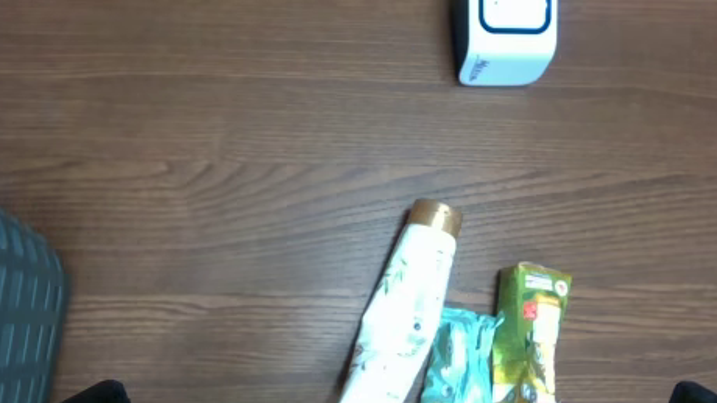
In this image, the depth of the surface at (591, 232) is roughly fifty centimetres.
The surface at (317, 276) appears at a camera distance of forty-seven centimetres.
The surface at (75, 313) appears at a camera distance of forty-four centimetres.
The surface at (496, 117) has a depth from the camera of fifty-three centimetres.
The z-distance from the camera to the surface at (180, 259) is forty-six centimetres.
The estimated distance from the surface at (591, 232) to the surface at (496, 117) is fifteen centimetres.
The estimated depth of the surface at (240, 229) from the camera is forty-seven centimetres.
